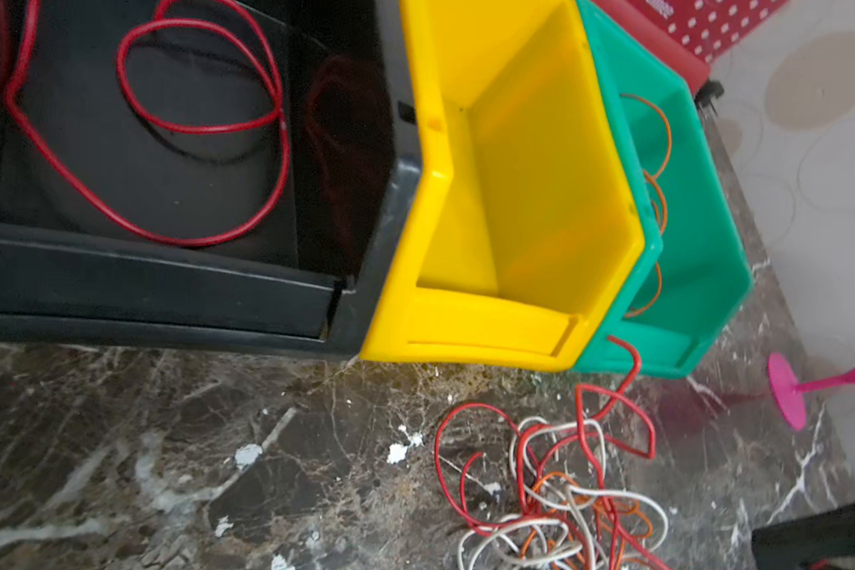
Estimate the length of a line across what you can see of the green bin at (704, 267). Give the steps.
Physical size ≈ 18.4 cm
Edges: (662, 376), (665, 65)
Size in pixels = √((665 - 662)² + (376 - 65)²) = 311 px
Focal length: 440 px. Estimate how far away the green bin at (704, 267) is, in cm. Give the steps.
Distance = focal length · physical size / size in pixels = 440 · 18.4 / 311 = 26.0 cm
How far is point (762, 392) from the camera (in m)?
0.425
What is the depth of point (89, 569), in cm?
12.6
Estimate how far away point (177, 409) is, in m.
0.149
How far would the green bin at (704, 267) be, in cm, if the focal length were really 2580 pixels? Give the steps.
Distance = focal length · physical size / size in pixels = 2580 · 18.4 / 311 = 152.6 cm
